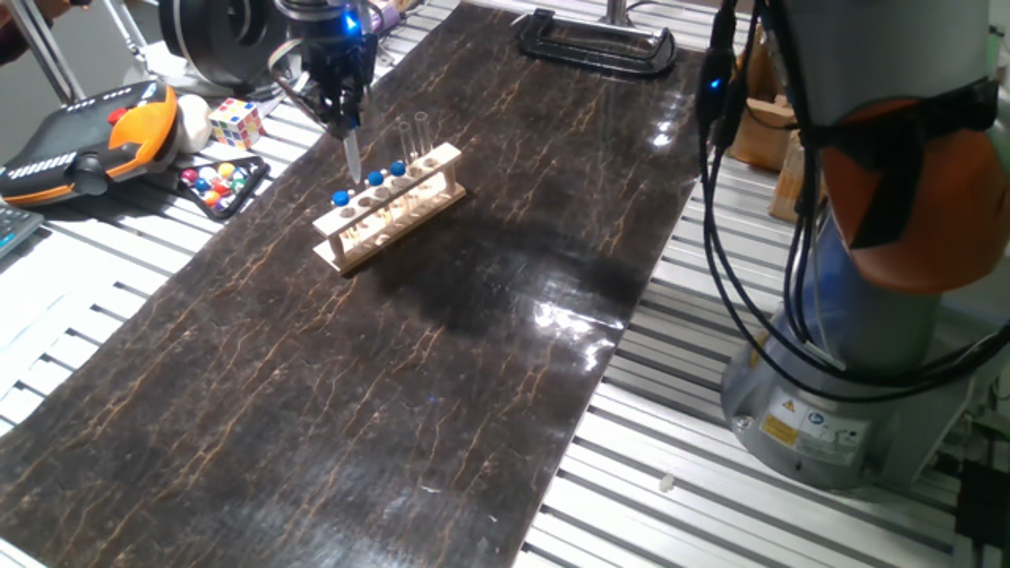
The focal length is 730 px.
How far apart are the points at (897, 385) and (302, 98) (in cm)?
65.2
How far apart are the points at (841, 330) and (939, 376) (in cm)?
10.0
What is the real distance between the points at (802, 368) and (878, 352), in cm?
6.7
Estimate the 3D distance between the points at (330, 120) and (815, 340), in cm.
57.4
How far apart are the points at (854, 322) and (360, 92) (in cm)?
59.0
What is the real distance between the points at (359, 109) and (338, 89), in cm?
6.3
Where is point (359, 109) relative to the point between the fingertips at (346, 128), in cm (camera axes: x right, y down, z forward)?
1.8, -2.0, -1.4
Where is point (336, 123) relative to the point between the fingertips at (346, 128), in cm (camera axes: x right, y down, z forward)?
-0.4, 0.1, -3.3
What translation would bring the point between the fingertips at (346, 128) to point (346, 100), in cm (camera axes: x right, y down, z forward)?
0.3, -3.1, -1.5
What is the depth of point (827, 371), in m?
0.663
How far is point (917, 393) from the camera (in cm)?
65.9
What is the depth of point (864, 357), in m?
0.646
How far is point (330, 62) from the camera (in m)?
0.793
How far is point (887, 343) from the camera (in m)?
0.642
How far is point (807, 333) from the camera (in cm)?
67.3
